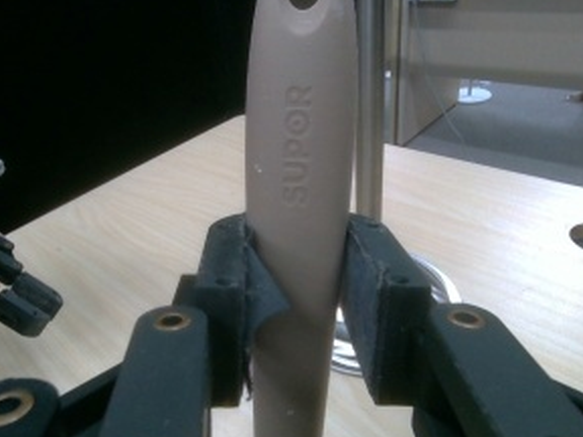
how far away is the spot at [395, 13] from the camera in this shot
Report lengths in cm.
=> 161.8 cm.
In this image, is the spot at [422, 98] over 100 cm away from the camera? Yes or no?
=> Yes.
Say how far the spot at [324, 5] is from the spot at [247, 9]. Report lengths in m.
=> 1.557 m.
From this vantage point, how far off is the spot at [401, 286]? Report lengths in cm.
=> 7.5 cm.
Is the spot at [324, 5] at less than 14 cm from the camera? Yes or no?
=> Yes.
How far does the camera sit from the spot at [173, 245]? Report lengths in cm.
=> 46.8 cm.
